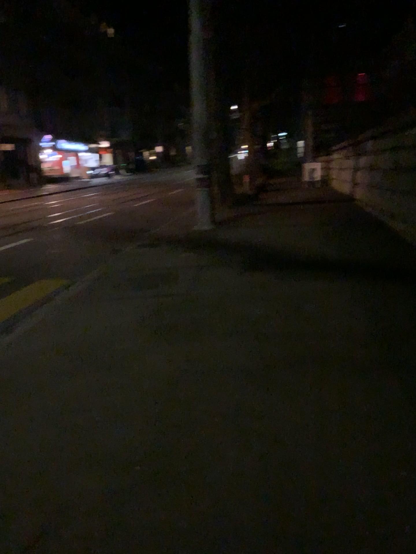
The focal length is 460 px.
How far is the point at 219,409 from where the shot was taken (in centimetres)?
306

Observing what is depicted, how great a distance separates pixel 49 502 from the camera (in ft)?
7.46

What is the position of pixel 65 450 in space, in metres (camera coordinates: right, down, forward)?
(-0.84, 1.06, 2.74)

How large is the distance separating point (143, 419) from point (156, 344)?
134 cm

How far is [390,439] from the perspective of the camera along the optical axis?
2604 millimetres

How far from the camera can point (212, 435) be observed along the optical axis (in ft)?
9.09

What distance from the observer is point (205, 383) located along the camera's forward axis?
136 inches

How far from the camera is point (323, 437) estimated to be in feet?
8.70

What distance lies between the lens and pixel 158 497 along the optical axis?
2.26m

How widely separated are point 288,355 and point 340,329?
77 cm

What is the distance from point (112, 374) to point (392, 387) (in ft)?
6.96

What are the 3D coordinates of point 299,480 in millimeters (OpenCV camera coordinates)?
(460, 1050, 2307)

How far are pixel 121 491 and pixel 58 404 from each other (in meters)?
1.19

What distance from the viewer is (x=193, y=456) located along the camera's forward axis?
101 inches

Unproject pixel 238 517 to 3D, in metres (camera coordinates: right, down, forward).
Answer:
(0.14, 1.12, 2.09)

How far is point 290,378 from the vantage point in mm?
3398
